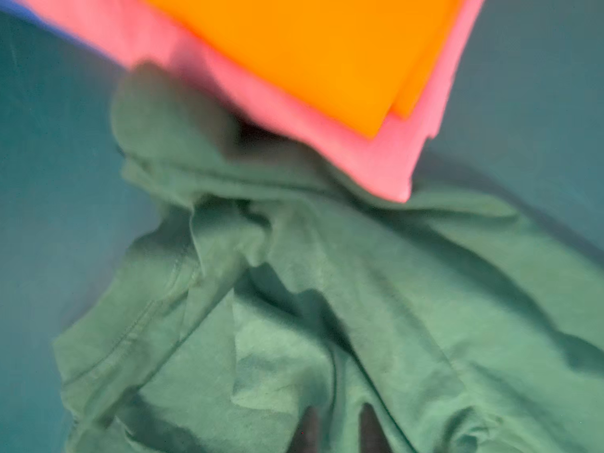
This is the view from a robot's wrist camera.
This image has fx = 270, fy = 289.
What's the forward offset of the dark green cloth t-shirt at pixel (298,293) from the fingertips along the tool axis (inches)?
2.3 in
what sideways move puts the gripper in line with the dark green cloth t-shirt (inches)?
0.8 in to the left
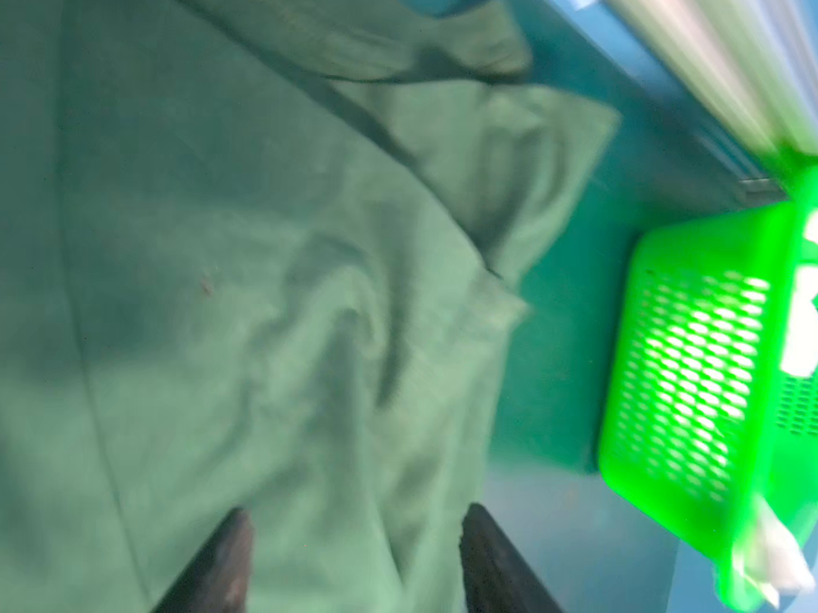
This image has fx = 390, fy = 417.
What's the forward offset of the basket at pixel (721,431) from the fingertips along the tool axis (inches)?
4.3 in
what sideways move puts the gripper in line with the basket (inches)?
8.8 in to the right
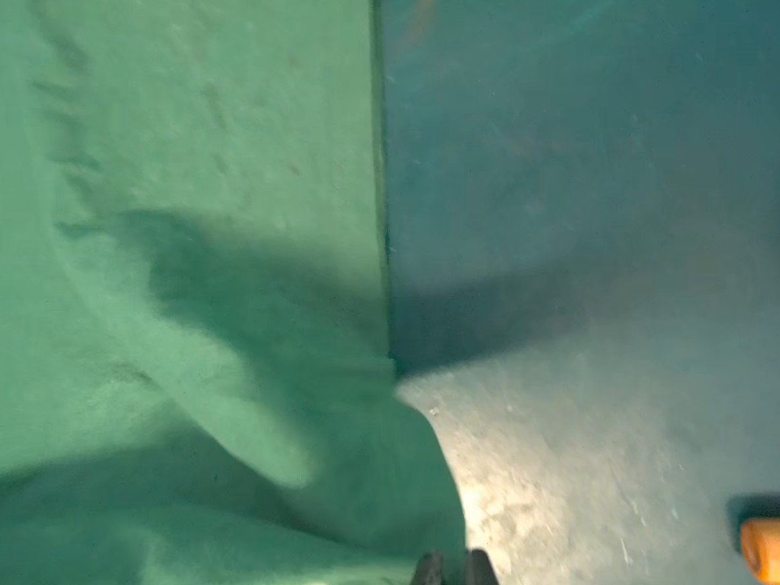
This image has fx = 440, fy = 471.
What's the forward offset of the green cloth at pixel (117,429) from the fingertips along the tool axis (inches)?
4.7 in
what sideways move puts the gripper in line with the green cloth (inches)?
6.5 in to the left
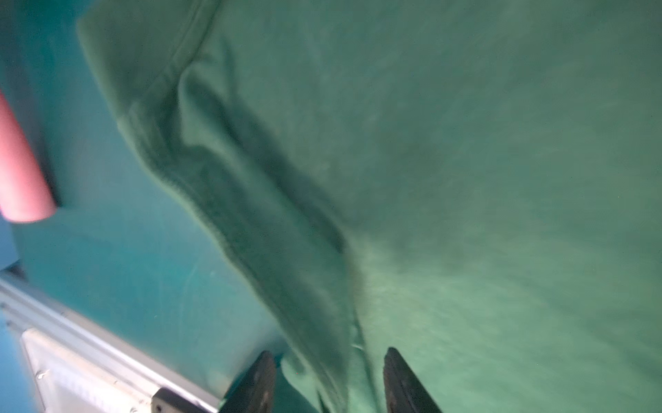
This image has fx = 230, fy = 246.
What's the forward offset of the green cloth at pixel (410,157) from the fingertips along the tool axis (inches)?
1.7 in
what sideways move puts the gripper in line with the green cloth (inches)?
1.5 in to the right
